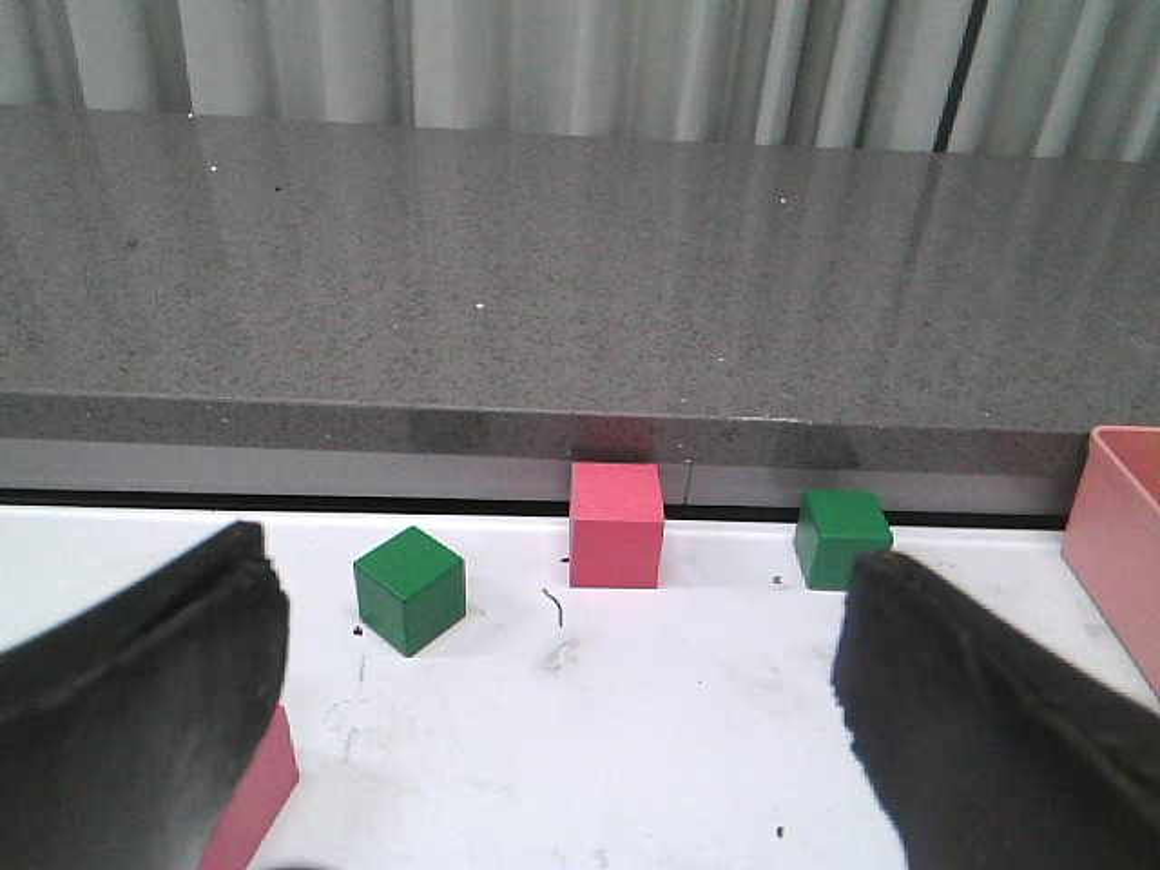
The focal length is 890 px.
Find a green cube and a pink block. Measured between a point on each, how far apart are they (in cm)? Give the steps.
Green cube: pixel (408, 580), depth ≈ 52.6 cm
Pink block: pixel (618, 506), depth ≈ 57.4 cm
Gap in the image plane ≈ 13.2 cm
Depth gap = 57.4 − 52.6 = 4.8 cm
Distance = √(gap in the image plane² + depth gap²) = √(13.2² + 4.8²) = 14.0 cm
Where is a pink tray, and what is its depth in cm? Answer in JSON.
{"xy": [1113, 524], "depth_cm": 57.2}
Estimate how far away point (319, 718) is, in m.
0.501
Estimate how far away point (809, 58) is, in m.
1.120
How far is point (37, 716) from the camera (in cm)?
6.5
